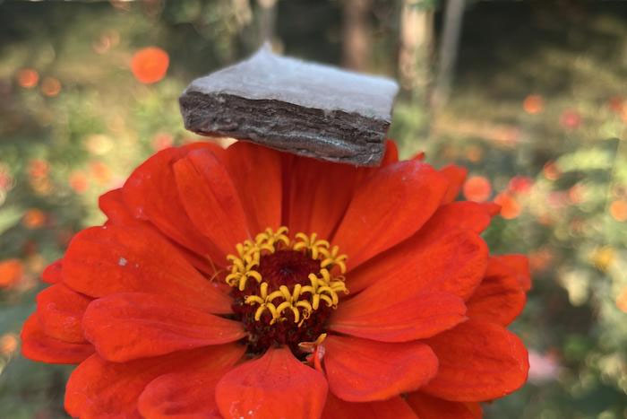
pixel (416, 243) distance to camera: 6.5 inches.
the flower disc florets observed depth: 6.3 inches.
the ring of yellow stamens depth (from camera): 6.3 inches.
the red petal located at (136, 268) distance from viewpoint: 6.0 inches.
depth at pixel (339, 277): 6.6 inches.
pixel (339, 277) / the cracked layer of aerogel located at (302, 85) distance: 1.4 inches.
